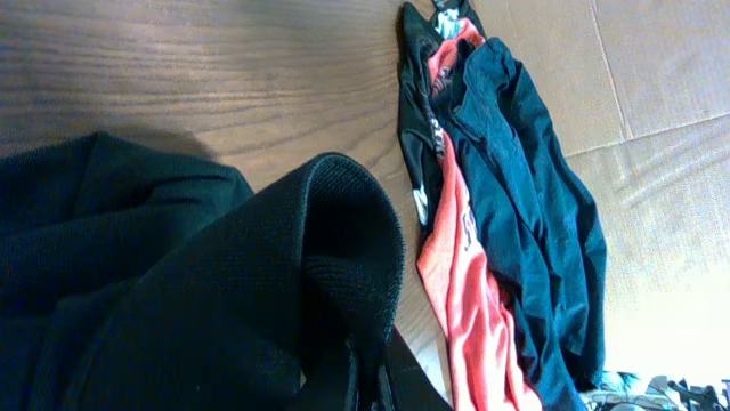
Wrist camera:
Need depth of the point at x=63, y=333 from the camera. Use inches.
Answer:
5.0 inches
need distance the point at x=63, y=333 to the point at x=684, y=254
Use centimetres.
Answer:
75.1 centimetres
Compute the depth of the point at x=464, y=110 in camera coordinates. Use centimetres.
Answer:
40.9 centimetres
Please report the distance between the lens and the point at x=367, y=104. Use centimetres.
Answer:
36.3 centimetres
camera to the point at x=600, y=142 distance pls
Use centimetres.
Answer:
60.6 centimetres
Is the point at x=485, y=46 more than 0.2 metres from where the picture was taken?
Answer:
yes
